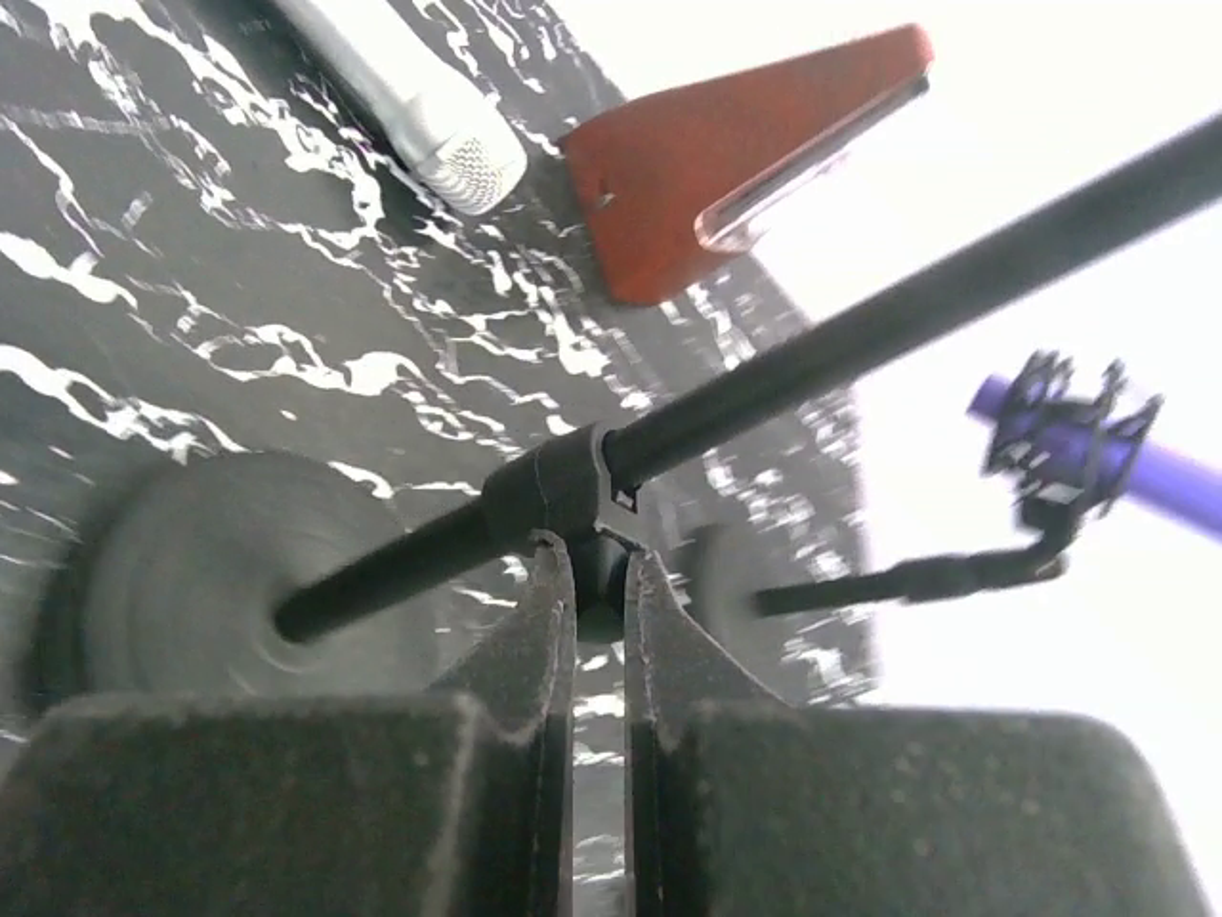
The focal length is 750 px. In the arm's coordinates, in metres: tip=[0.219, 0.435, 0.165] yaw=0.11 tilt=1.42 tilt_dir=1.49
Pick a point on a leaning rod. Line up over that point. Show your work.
Leaning rod: pixel (802, 373)
Going straight down, the gripper lands at: (239, 657)
Gap right in the picture ≈ -0.005 m (measured in the arm's xy plane; from this camera angle, the point appears right of the landing spot)
Gap up in the picture ≈ 0.024 m
Picture right, in the arm's axes = (cos(yaw), sin(yaw)) = (cos(0.11), sin(0.11)) = (0.994, 0.110)
Picture up, in the arm's axes = (-sin(yaw), cos(yaw)) = (-0.110, 0.994)
Move = gap right × picture right + gap up × picture up = -0.005 × (0.994, 0.110) + 0.024 × (-0.110, 0.994) = (-0.008, 0.023) m
Goal = tip + move = (0.219, 0.435) + (-0.008, 0.023) = (0.211, 0.458) m
Length of the move = √((-0.008)² + 0.023²) = 0.024 m
Already lined up (within 0.02 m)? 0.024 ≥ 0.02, so no
